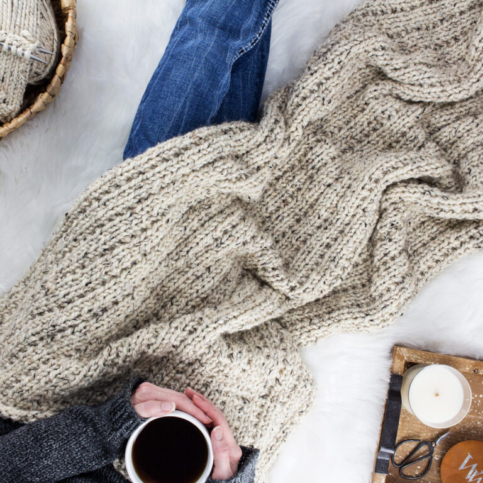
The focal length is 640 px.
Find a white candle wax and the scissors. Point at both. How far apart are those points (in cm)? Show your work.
White candle wax: at (436, 394), depth ≈ 81.3 cm
Scissors: at (414, 453), depth ≈ 85.4 cm
Difference across the image ≈ 8.9 cm
Depth difference = 85.4 - 81.3 = 4.1 cm
Straight-line distance = sqrt(difference across the image^2 + depth difference^2) = sqrt(8.9^2 + 4.1^2) = 9.8 cm
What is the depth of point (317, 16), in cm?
88.0
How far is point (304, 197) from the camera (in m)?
0.855
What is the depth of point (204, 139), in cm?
77.9
